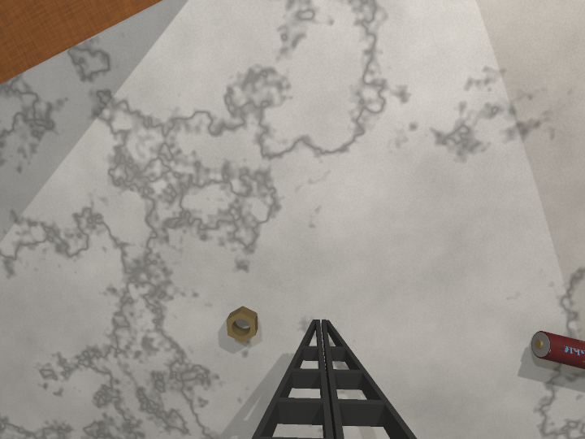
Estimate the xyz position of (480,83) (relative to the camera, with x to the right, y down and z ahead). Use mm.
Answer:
(91, -66, 165)

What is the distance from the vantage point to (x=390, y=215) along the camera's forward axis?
0.18 metres

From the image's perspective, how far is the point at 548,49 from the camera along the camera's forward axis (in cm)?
16.0

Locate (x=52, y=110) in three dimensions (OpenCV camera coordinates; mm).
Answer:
(-128, -58, 183)

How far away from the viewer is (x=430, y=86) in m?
0.17

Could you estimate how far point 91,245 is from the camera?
19.8cm

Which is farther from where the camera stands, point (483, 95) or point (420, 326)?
point (420, 326)

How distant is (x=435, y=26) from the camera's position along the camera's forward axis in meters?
0.16

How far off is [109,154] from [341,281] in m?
0.14

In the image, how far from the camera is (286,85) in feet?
0.56

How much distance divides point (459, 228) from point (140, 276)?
0.18 m

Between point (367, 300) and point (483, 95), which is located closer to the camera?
point (483, 95)

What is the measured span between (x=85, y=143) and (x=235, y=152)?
8.2 centimetres

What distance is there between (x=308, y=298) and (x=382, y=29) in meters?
0.14

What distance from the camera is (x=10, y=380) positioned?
0.22 m

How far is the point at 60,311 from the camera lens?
208 millimetres

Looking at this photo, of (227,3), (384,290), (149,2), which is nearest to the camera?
(227,3)
